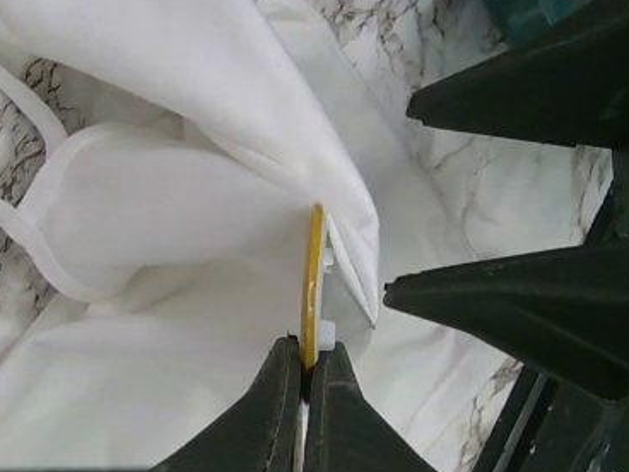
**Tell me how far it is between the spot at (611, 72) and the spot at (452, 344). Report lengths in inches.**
Around 6.3 in.

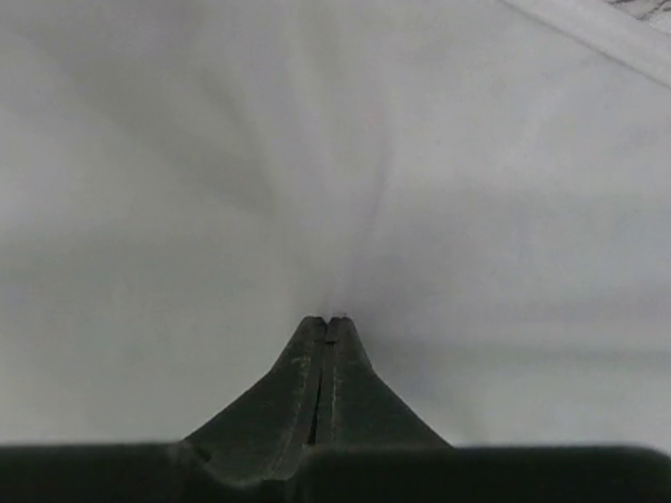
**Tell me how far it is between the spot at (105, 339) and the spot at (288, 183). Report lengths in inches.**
Around 2.5 in.

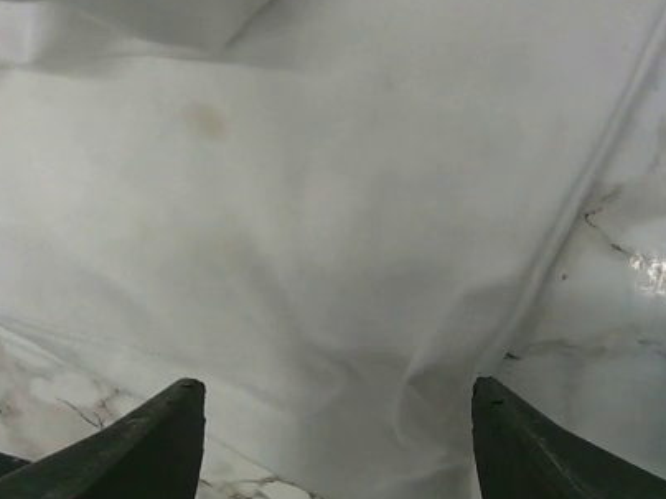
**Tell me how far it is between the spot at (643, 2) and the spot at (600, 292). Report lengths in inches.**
Around 2.5 in.

